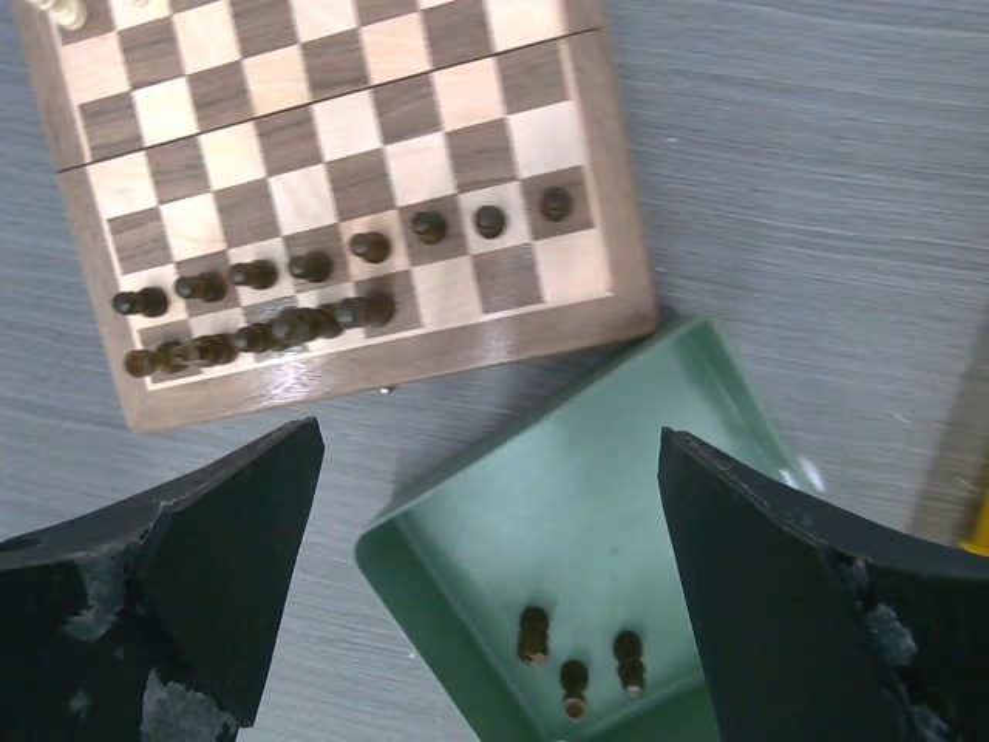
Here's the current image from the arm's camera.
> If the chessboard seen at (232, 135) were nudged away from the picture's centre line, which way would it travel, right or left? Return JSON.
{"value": "left"}
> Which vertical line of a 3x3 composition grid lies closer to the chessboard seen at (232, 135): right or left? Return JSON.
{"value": "left"}
